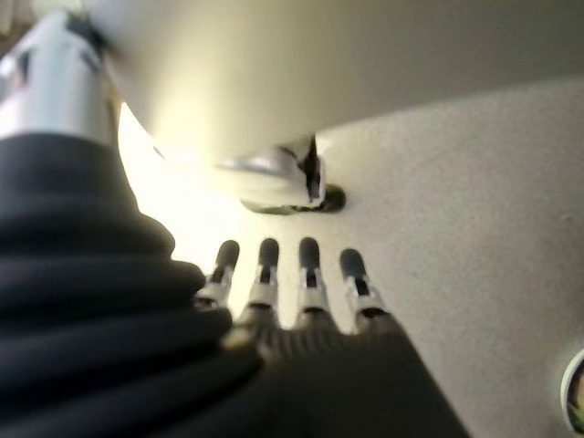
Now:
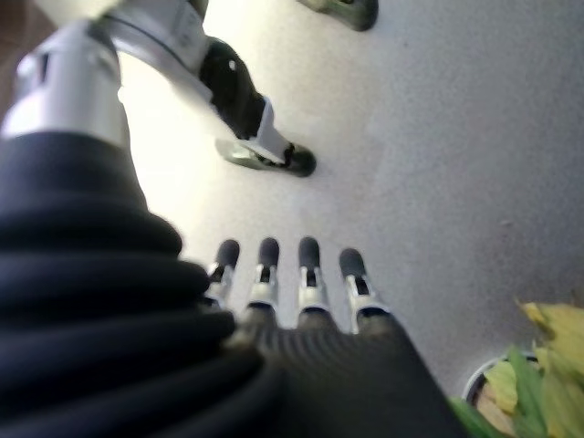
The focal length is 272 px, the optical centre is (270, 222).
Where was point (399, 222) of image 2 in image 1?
[466, 237]
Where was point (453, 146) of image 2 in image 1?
[500, 152]
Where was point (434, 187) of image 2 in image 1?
[492, 196]
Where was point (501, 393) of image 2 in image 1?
out of view
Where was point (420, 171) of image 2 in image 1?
[474, 183]
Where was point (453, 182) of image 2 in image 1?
[508, 188]
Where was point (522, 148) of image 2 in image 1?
[563, 142]
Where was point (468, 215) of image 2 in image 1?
[530, 217]
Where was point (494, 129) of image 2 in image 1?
[534, 129]
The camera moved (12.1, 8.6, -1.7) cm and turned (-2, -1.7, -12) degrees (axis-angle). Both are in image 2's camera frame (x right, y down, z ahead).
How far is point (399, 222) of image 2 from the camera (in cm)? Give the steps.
Same point in image 1: (466, 237)
Lens distortion: small
Corrected for the turn = (466, 237) rotated by (2, 1.7, 12) degrees = (471, 270)
Parallax in x = 471 - 399 = 72 px
Pixels from centre = 471 - 270 = 201 px
Depth = (focal length · move right - pixels from centre · move ahead) / parallax = (272 · 12.1 - 201 · (-1.7)) / 72 = (3291.2 - (-341.7)) / 72 = 3632.9 / 72 = 50.5 cm
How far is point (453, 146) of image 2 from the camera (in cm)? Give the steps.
Same point in image 1: (500, 152)
Lens distortion: small
Corrected for the turn = (500, 152) rotated by (2, 1.7, 12) degrees = (527, 192)
Parallax in x = 527 - 453 = 74 px
Pixels from centre = 527 - 270 = 257 px
Depth = (focal length · move right - pixels from centre · move ahead) / parallax = (272 · 12.1 - 257 · (-1.7)) / 74 = (3291.2 - (-436.9)) / 74 = 3728.1 / 74 = 50.4 cm
